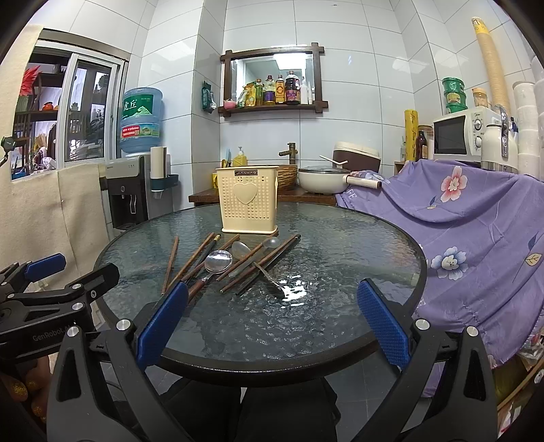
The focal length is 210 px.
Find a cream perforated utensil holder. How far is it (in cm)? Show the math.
Pixel: (249, 203)
Edge pixels: (219, 200), (276, 200)
Span in the image = 276 - 219 = 57 px
True span: about 13.5 cm
Distance from the camera = focal length * true span / span in the image = 210 * 13.5 / 57 = 49.7 cm
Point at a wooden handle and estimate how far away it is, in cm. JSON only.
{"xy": [196, 288], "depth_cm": 26.5}
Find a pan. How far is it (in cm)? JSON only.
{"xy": [323, 182], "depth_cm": 98.1}
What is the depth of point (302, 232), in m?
0.508
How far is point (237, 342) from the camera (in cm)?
18.7
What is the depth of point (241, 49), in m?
1.229
